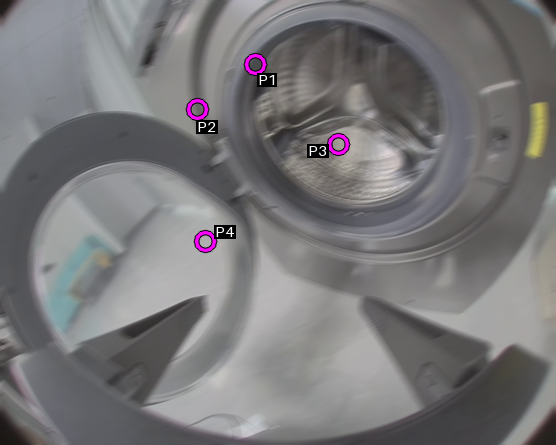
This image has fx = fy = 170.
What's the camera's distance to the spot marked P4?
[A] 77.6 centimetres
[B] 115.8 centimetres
[B]

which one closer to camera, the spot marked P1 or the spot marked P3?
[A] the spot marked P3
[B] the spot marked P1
[B]

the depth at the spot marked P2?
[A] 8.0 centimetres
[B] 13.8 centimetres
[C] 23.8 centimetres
[C]

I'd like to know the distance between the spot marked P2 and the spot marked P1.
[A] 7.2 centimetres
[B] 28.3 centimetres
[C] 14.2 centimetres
[C]

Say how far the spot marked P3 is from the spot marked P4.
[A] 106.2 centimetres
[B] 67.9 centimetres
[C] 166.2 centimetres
[A]

